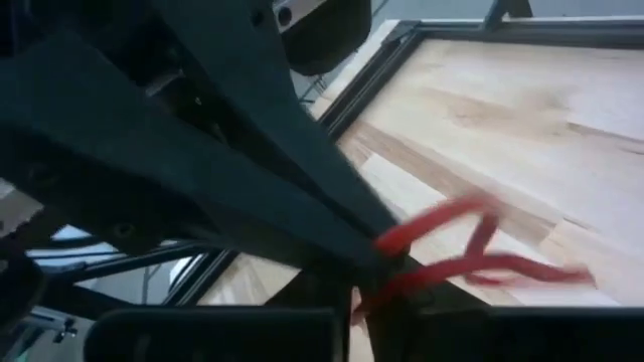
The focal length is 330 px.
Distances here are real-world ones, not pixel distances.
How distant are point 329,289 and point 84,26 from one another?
0.272ft

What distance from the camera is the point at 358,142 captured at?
0.552 m

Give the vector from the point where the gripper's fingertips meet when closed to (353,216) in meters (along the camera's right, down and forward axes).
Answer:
(-0.004, -0.011, -0.042)

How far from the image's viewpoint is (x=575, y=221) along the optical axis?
28.2 cm

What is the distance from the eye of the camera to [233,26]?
7.7 cm

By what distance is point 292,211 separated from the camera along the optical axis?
0.212ft

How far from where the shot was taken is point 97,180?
0.067m

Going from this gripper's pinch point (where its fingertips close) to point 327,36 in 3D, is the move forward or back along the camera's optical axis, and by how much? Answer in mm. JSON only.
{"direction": "forward", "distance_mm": 31}

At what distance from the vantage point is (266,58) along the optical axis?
77 millimetres

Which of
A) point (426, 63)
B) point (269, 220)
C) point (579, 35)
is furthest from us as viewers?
point (426, 63)

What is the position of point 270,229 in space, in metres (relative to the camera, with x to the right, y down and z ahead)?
(-0.011, 0.009, 0.064)

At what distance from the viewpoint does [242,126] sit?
0.237 feet

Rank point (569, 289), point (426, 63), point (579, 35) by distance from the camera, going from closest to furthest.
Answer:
point (569, 289) < point (579, 35) < point (426, 63)

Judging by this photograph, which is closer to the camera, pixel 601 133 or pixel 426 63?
pixel 601 133

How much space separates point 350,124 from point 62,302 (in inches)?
21.80

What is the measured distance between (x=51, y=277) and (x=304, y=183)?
1.979ft

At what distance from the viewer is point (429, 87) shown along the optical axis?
50.7 centimetres

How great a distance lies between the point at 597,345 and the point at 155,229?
0.089 metres

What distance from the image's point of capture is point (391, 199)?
435 millimetres

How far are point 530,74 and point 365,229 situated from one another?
1.412 feet

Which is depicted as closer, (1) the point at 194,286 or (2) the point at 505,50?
(2) the point at 505,50

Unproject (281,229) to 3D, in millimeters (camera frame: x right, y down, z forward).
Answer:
(-8, 9, 63)

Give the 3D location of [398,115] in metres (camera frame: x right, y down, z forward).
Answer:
(0.121, -0.108, 0.523)

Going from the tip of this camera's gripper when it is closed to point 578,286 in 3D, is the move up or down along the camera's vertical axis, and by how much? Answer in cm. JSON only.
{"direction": "down", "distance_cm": 6.4}

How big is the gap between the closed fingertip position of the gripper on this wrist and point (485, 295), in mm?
248

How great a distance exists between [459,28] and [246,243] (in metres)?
0.562

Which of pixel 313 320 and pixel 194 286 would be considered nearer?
pixel 313 320
